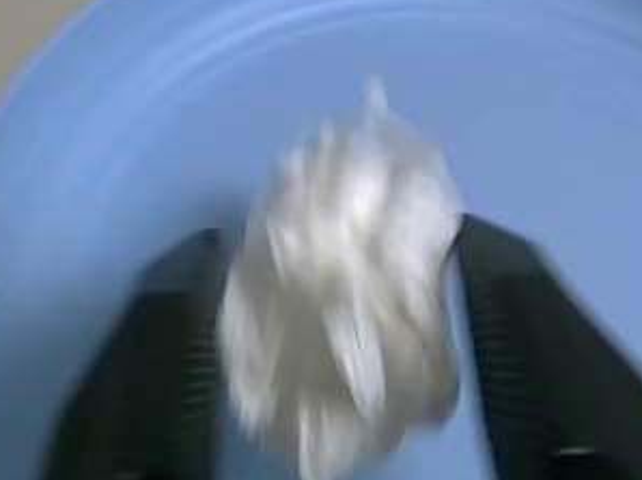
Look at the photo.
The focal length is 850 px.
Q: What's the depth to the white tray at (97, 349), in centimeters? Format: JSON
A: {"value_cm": null}
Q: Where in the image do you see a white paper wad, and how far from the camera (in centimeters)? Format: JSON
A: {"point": [345, 285], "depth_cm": 11.7}
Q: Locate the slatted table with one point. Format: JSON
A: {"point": null}
